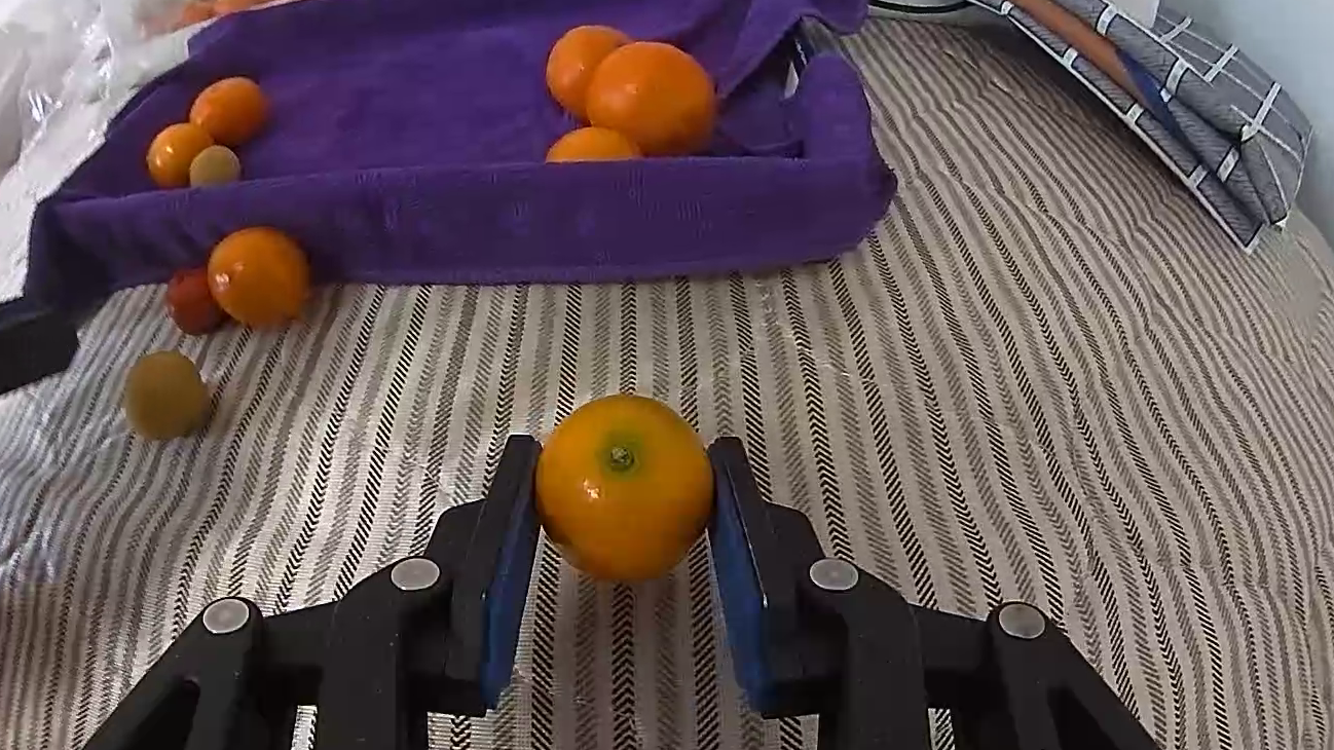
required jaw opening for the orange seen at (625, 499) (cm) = 3
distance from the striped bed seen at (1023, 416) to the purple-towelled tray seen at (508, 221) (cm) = 15
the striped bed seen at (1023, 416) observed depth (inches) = 6
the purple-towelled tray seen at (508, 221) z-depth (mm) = 176
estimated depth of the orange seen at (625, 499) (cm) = 10
